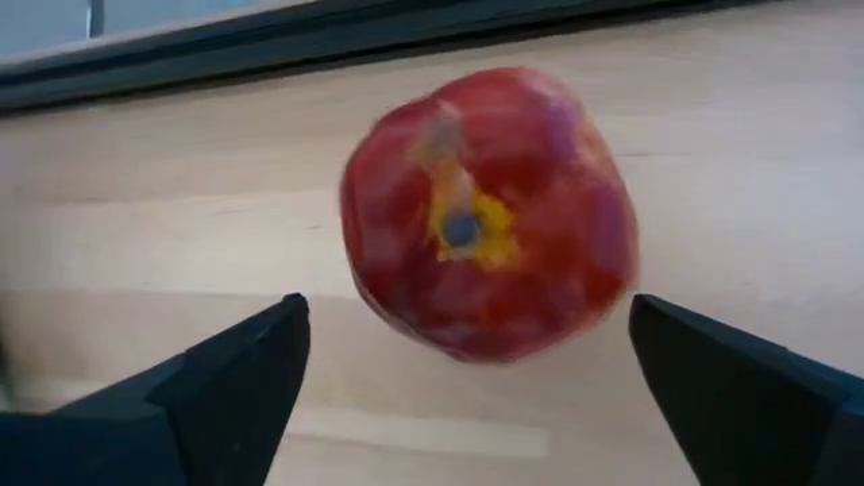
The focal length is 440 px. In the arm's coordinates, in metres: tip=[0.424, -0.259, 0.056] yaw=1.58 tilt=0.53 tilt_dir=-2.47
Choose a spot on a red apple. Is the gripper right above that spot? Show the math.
Red apple: at (490, 231)
Where the gripper would land: (470, 317)
Offset right in the picture ~ 0.009 m
Offset up in the picture ~ 0.021 m
Picture right, in the arm's axes = (cos(yaw), sin(yaw)) = (cos(1.58), sin(1.58)) = (-0.009, 1.000)
Picture up, in the arm's axes = (-sin(yaw), cos(yaw)) = (-1.000, -0.009)
Move = offset right * picture right + offset up * picture up = 0.009 * (-0.009, 1.000) + 0.021 * (-1.000, -0.009) = (-0.021, 0.009) m
New position = tip + move = (0.424, -0.259) + (-0.021, 0.009) = (0.403, -0.250) m
Distance to move = sqrt((-0.021)**2 + 0.009**2) = 0.023 m
Lined up (within 0.02 m)? 0.023 >= 0.02, so no
